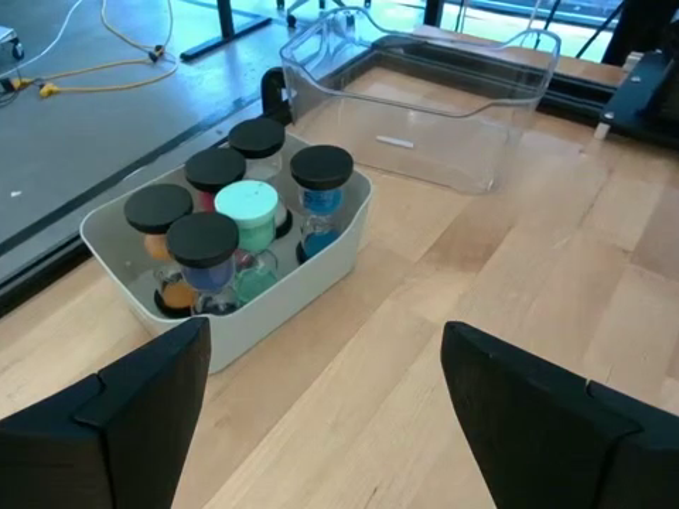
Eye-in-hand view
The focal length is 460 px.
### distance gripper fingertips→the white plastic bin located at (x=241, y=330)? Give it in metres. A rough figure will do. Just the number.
0.22

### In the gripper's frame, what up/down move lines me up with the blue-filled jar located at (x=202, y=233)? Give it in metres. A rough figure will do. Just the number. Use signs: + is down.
0.03

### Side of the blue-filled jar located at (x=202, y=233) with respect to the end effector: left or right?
left

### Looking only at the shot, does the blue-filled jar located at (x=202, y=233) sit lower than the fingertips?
no

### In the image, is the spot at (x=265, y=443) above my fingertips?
no

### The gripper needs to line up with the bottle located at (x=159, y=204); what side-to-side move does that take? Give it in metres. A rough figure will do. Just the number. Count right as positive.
-0.10

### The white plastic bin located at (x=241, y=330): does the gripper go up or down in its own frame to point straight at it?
down

